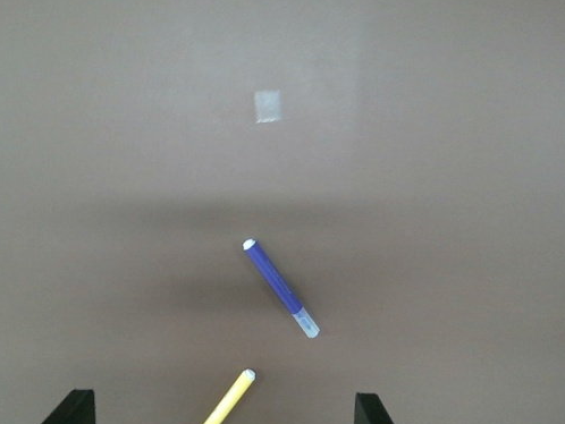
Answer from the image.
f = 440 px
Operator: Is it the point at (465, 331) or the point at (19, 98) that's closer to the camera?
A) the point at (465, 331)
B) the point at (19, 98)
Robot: B
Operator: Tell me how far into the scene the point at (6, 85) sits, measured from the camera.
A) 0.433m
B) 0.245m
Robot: A
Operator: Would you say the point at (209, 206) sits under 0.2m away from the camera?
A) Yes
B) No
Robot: B
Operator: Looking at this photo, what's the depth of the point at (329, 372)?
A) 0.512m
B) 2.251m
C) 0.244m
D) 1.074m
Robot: A
